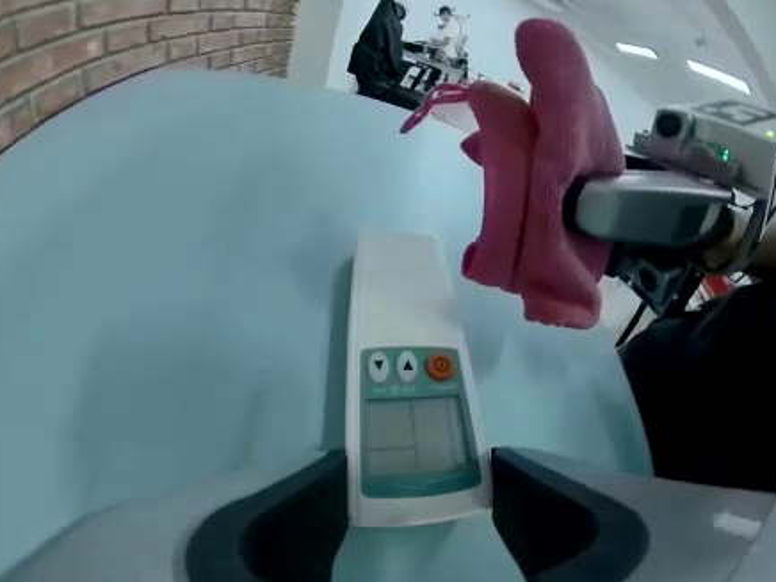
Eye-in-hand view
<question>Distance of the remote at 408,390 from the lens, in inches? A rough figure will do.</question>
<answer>4in</answer>
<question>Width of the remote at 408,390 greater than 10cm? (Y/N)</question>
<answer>N</answer>
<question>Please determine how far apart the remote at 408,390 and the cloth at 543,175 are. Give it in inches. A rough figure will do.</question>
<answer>4in</answer>
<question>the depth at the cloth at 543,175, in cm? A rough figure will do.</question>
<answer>9cm</answer>
